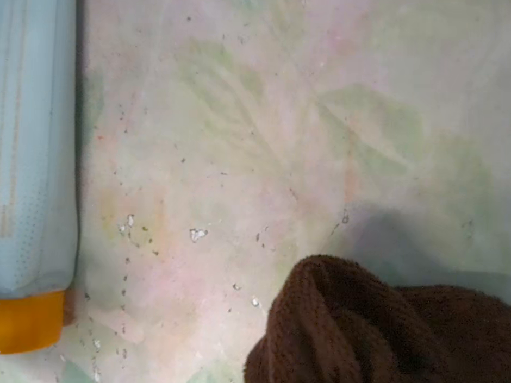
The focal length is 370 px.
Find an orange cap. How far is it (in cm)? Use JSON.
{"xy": [14, 325], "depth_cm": 13.7}
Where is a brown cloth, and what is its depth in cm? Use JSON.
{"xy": [409, 372], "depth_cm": 9.1}
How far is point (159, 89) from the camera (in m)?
0.140
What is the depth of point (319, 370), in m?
0.082
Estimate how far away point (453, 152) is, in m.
0.110
